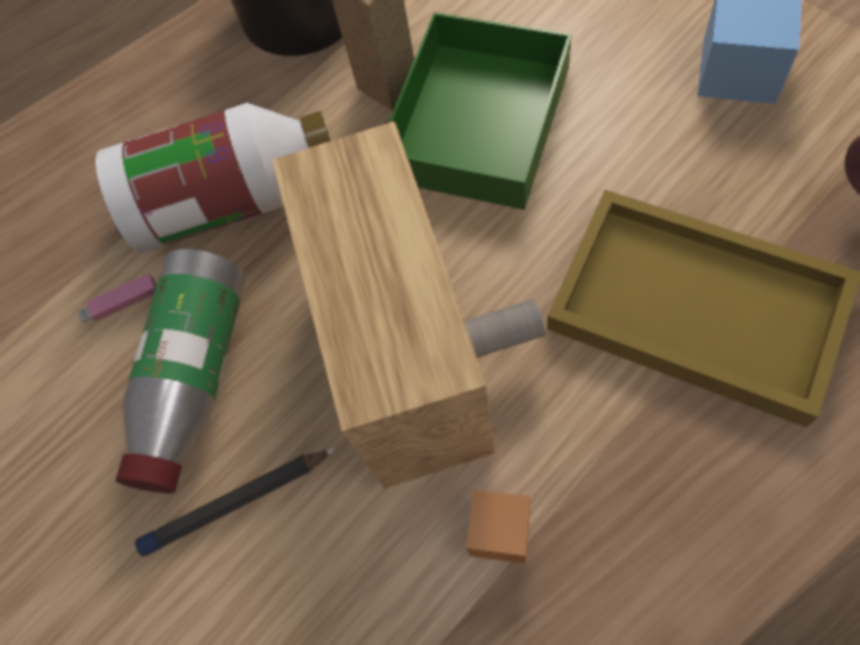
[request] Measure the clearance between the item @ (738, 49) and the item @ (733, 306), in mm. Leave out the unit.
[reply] 96
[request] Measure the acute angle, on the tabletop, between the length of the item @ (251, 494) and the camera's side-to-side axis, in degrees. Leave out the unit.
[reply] 26
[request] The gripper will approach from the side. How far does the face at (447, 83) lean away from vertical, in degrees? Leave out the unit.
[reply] 90
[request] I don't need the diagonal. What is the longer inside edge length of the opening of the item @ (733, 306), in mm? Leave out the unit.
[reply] 127
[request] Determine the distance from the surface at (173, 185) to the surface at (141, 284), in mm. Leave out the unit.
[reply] 69
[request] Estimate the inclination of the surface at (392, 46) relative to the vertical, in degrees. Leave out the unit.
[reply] 0
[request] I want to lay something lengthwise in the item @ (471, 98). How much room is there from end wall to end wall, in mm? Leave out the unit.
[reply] 107
